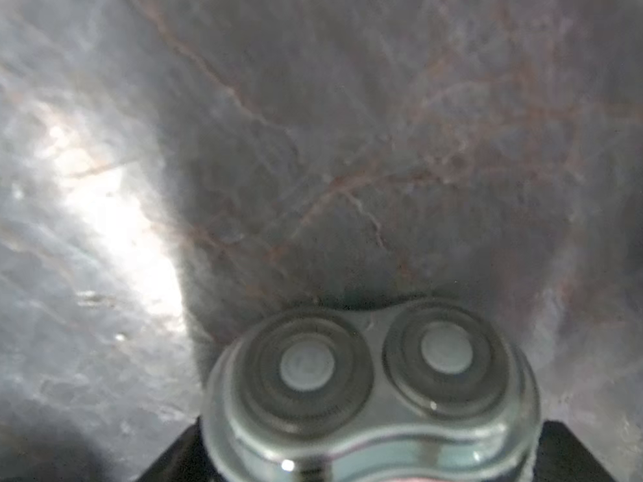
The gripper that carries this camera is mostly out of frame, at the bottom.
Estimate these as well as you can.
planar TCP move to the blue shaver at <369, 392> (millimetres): left: 0, up: 31
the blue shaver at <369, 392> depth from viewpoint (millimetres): 71
